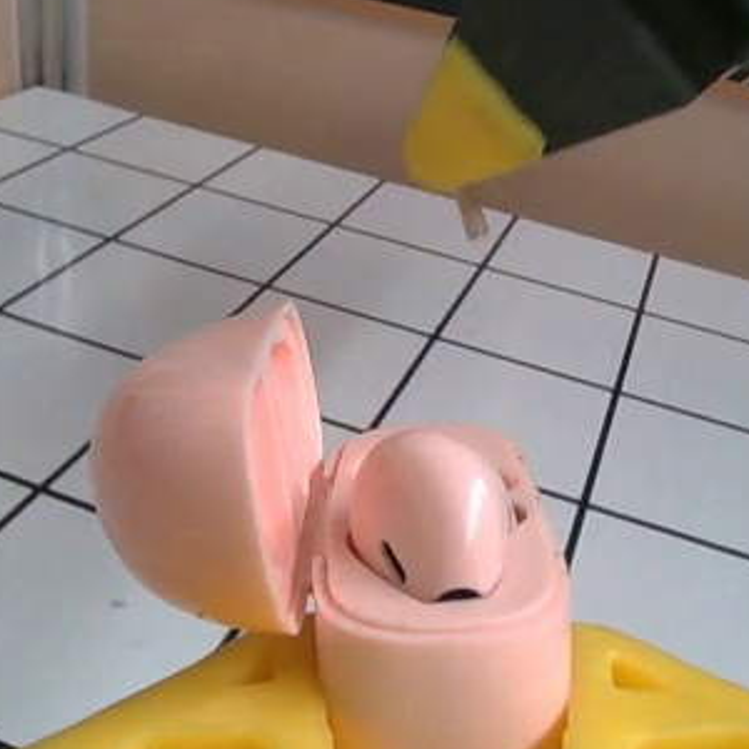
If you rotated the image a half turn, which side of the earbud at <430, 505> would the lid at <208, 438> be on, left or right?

Right

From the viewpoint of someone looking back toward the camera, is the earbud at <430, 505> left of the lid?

Yes

